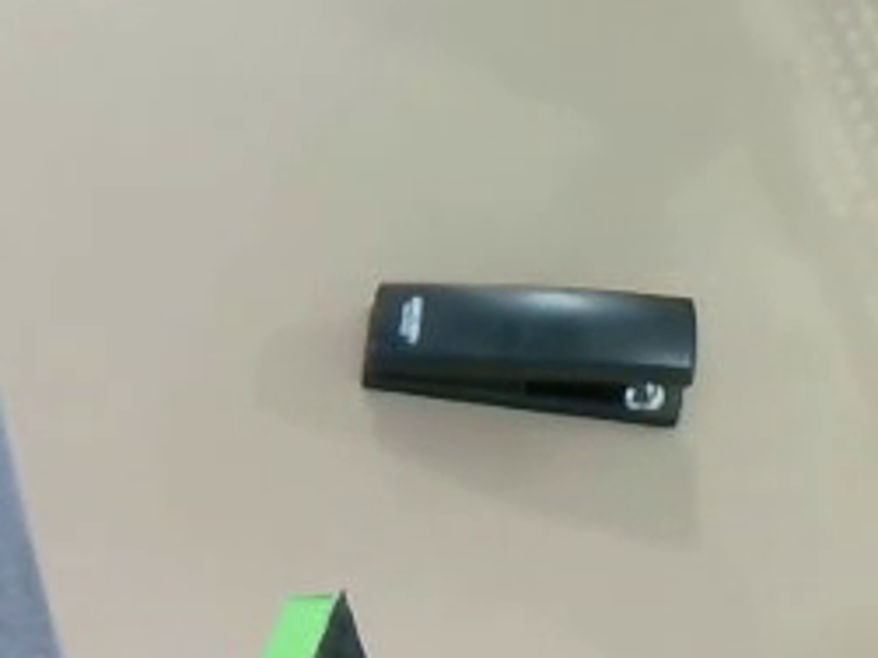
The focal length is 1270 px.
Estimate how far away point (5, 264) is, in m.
0.441
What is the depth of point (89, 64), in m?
0.480
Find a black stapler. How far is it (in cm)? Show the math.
Position in the image: (543, 351)
Edges: (368, 328), (694, 365)
Size in the image = √((694 - 368)² + (365 - 328)²) = 328 px
Real size ≈ 11.3 cm
Depth = focal length × real size / size in the image = 1270 × 11.3 / 328 = 43.8 cm
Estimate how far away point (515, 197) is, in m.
0.503
